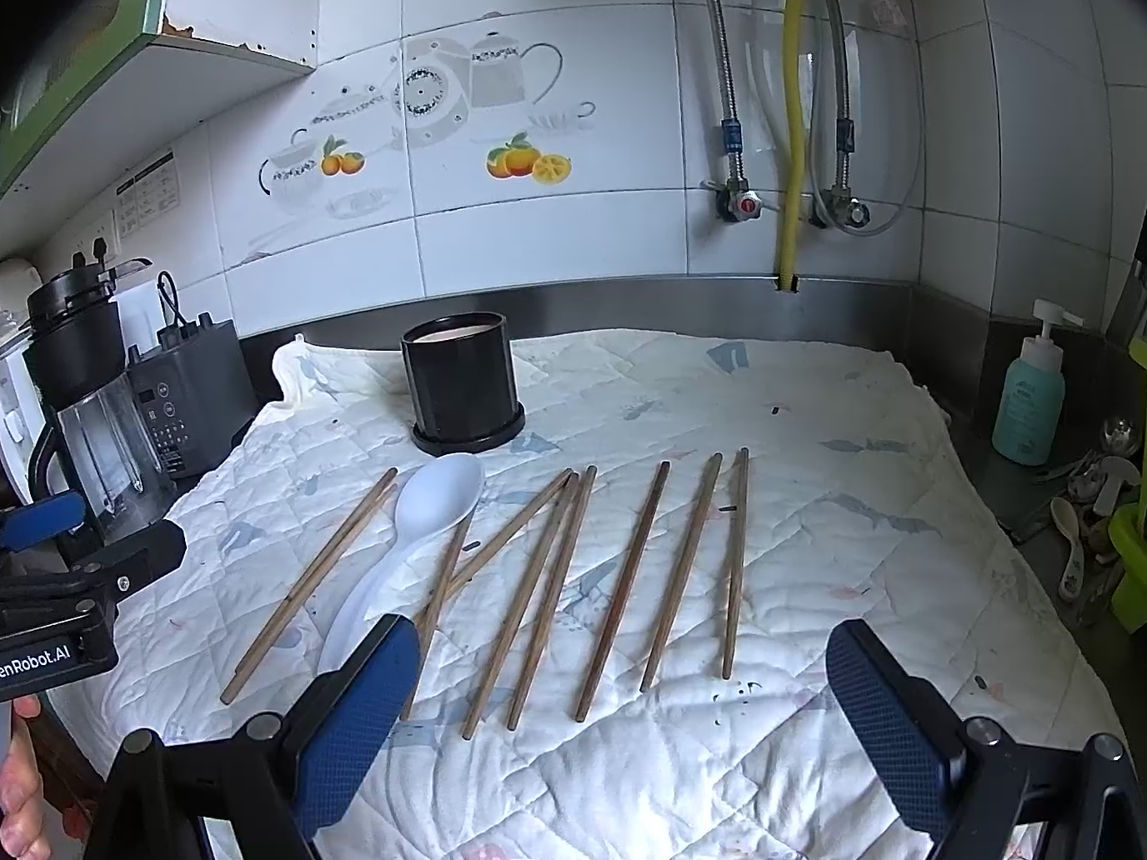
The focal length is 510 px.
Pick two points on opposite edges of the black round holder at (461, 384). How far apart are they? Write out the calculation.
True span ≈ 9.9 cm
Opposite edges: (409, 391), (514, 377)
Span in pixels = √((514 − 409)² + (391 − 377)²) = 106 px
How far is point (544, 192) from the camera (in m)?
0.54
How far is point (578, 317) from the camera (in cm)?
59.4
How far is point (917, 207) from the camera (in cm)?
53.6
